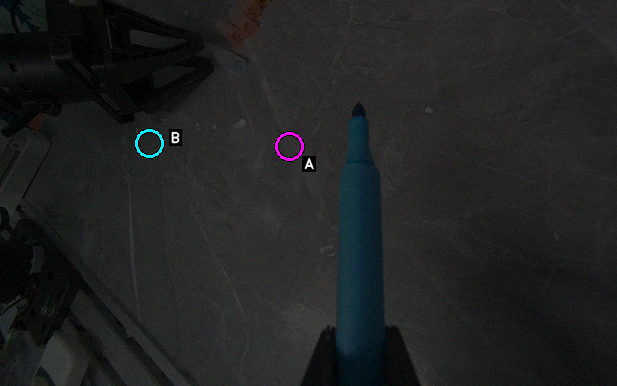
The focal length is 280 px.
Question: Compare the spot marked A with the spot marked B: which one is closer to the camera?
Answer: The spot marked A

